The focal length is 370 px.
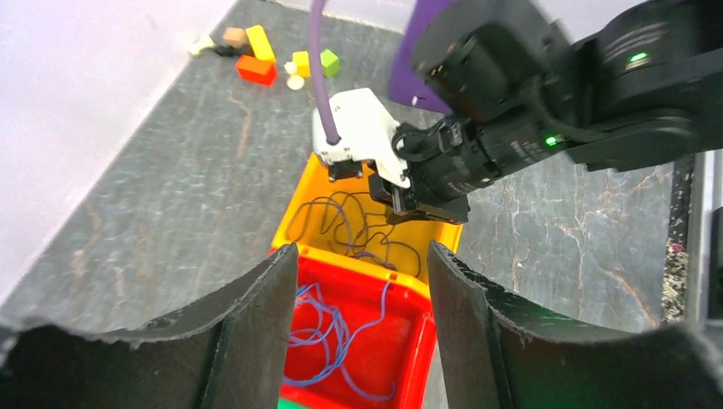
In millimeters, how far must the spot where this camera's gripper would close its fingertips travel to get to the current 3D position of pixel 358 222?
299

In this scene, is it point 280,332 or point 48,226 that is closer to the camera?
point 280,332

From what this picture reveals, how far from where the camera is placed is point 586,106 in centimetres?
20.8

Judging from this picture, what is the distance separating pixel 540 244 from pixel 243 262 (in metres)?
0.352

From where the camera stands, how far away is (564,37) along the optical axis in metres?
0.211

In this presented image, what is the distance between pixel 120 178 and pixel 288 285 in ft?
1.597

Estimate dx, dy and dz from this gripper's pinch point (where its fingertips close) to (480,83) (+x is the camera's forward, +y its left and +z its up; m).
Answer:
(0.060, -0.067, 0.089)

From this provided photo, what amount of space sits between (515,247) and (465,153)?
8.44 inches

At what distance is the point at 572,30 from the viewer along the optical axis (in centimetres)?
52.1

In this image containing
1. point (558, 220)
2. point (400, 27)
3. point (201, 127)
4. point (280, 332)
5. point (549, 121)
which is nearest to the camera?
point (280, 332)

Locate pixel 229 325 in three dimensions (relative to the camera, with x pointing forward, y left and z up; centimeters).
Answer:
(7.4, 2.8, -2.4)

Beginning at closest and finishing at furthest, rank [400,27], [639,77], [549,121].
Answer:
1. [639,77]
2. [549,121]
3. [400,27]

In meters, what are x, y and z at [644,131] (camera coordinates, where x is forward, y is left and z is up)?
(0.178, -0.136, 0.036)

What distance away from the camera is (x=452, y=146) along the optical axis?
266mm

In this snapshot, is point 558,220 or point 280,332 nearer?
point 280,332

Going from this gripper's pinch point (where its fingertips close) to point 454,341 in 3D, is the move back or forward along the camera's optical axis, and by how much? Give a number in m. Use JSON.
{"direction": "back", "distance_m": 0.046}

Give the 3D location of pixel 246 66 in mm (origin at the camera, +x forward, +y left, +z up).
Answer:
(538, 177, 204)

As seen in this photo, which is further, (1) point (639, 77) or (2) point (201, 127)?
(2) point (201, 127)

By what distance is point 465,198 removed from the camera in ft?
1.074

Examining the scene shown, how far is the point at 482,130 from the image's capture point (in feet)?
0.822

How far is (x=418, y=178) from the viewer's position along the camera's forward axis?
0.289 metres

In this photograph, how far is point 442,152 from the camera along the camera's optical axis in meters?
0.270

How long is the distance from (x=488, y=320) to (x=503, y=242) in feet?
1.252

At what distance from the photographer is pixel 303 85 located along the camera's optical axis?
0.545 meters

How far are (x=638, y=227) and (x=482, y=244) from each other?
0.610 feet

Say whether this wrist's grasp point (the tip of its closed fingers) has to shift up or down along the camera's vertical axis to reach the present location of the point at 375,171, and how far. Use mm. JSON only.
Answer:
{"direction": "up", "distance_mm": 45}

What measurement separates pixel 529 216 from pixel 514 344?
0.419 metres
